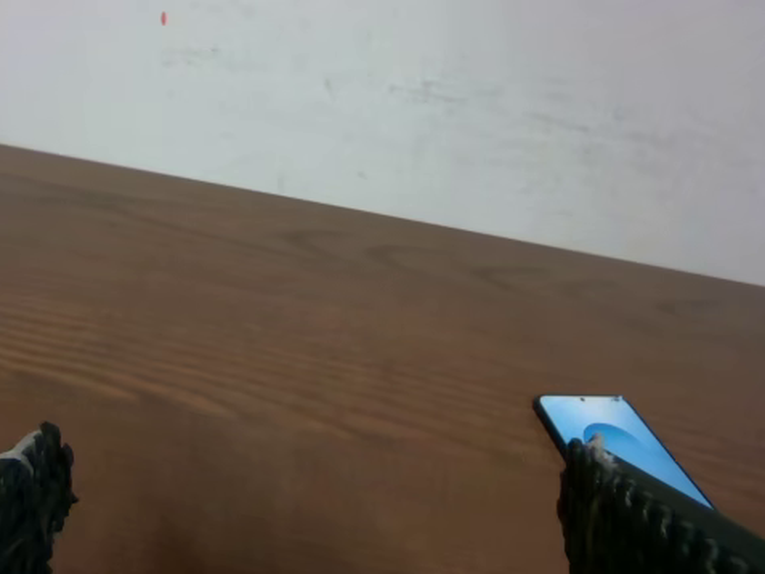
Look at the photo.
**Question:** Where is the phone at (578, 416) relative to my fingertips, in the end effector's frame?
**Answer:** Right by 17.8 cm / down by 16.4 cm / forward by 21.3 cm

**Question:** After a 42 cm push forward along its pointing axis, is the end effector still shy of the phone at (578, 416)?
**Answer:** No

